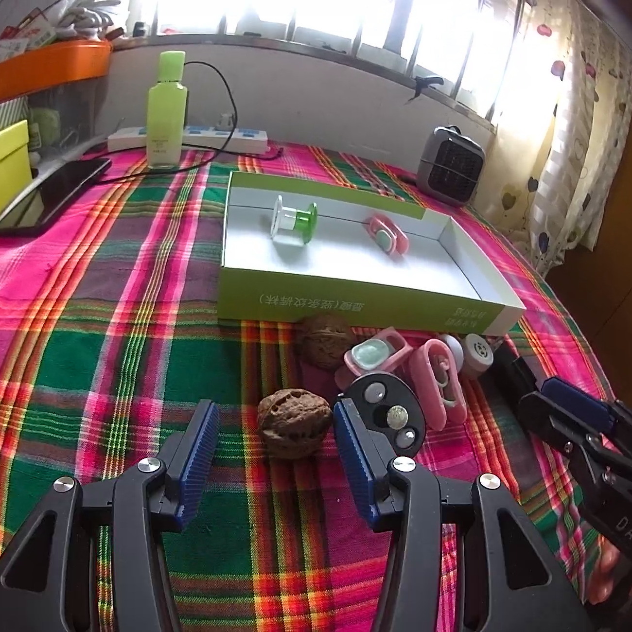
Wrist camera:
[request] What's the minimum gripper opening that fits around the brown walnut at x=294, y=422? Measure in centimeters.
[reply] Around 2.9 centimeters.
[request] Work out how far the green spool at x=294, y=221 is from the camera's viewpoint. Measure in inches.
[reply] Around 8.6 inches.
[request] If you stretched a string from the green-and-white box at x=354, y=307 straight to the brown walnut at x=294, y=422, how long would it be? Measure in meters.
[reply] Around 0.084 meters.
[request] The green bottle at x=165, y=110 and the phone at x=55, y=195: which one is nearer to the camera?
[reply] The phone.
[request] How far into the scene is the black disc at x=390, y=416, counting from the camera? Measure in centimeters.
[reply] Around 11.7 centimeters.
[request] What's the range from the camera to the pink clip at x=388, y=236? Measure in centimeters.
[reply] Around 24.4 centimeters.
